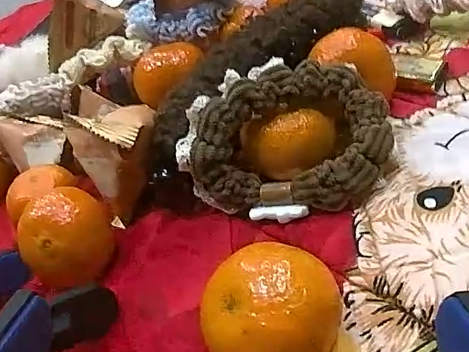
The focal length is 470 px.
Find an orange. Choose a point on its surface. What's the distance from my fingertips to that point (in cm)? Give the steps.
Where the fingertips would meet: pixel (245, 289), depth: about 12.9 cm
Orange: pixel (270, 303), depth: about 11.4 cm
Forward = object depth - fingertip depth = 11.4 - 12.9 = -1.5 cm
Right of the fingertips: about 0.6 cm
Down from the fingertips: about -0.1 cm
Straight-line distance = sqrt(forward^2 + right^2 + down^2) = sqrt((-1.5)^2 + 0.6^2 + (-0.1)^2) = 1.6 cm
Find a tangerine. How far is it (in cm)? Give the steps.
Pixel: (350, 44)
Opposite edges: (323, 37), (396, 76)
Span in the image = sqrt((396 - 323)^2 + (76 - 37)^2) = 83 px
Real span: about 3.5 cm
Distance from the camera = focal length * real span / span in the image = 470 * 3.5 / 83 = 19.8 cm
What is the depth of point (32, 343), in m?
0.103
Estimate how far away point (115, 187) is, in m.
0.189
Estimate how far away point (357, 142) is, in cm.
16.4
